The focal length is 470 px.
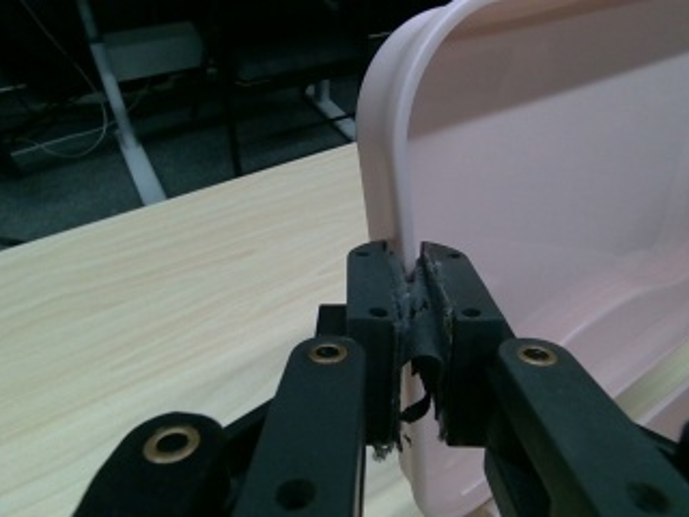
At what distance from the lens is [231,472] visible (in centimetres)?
6.2

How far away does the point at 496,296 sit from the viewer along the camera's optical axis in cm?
17.9

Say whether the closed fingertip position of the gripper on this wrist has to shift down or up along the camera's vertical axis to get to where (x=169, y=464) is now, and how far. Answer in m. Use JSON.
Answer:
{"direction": "down", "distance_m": 0.016}

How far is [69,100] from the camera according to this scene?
1842 millimetres

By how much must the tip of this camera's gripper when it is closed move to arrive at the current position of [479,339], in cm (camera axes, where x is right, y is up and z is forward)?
(0.8, -0.6, -3.6)

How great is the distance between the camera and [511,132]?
0.525 ft

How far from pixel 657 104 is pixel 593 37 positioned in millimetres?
53

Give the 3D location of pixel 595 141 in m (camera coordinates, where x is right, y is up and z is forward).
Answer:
(0.100, 0.047, 0.181)

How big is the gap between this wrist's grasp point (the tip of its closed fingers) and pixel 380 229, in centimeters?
1.7

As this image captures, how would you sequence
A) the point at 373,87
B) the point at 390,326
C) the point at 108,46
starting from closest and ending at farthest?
1. the point at 390,326
2. the point at 373,87
3. the point at 108,46

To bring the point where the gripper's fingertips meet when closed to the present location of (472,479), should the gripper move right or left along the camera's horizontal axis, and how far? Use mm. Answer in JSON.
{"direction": "right", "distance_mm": 33}

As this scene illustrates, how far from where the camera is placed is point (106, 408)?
1.065 ft

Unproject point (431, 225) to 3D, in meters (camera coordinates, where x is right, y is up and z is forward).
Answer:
(0.028, 0.011, 0.149)

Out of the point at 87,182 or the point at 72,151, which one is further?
the point at 72,151

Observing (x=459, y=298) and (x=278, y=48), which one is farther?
(x=278, y=48)

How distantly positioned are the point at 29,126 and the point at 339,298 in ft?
6.099

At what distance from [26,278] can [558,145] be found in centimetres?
42.7

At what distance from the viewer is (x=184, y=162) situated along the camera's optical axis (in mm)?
1640

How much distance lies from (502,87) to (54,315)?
379mm

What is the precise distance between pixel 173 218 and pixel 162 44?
124.7 cm

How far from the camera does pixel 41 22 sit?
1470 mm

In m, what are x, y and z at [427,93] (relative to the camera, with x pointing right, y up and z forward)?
(0.023, 0.045, 0.125)

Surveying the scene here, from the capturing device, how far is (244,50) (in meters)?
1.255

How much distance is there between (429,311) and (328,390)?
0.035m

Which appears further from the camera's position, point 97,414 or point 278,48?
point 278,48

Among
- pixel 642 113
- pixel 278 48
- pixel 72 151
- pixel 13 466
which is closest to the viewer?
pixel 642 113

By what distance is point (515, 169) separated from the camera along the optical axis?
166mm
